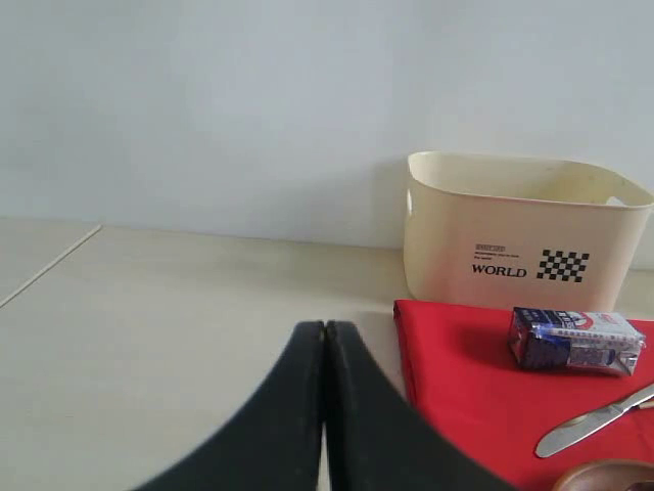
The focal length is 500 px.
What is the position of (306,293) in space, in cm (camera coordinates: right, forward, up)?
(-2.1, 56.0, -7.8)

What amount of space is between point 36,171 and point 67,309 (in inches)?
10.17

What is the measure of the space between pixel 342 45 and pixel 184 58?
0.617ft

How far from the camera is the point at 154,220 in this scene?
68.9cm

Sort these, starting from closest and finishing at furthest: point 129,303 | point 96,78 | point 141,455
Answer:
1. point 141,455
2. point 129,303
3. point 96,78

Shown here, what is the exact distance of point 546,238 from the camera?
0.51 meters

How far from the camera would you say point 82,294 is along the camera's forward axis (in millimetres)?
537

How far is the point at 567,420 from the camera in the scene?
14.30 inches

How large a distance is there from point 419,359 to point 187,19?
1.473ft

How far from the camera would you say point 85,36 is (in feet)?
1.96

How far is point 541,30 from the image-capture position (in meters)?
0.56

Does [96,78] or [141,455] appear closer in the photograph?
[141,455]

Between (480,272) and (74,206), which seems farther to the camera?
(74,206)

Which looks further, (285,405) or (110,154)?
(110,154)

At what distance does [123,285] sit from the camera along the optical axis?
55.6 cm

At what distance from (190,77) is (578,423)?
0.53 m

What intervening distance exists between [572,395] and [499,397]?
58 mm

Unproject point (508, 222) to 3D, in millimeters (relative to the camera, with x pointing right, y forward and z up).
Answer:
(182, 502, 0)

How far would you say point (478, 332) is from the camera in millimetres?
457

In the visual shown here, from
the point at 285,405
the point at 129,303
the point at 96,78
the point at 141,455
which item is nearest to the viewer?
the point at 285,405

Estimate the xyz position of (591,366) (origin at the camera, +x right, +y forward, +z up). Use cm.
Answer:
(21.4, 40.9, -11.6)

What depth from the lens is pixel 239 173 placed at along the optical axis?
0.65 meters

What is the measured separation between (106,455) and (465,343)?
0.29 m
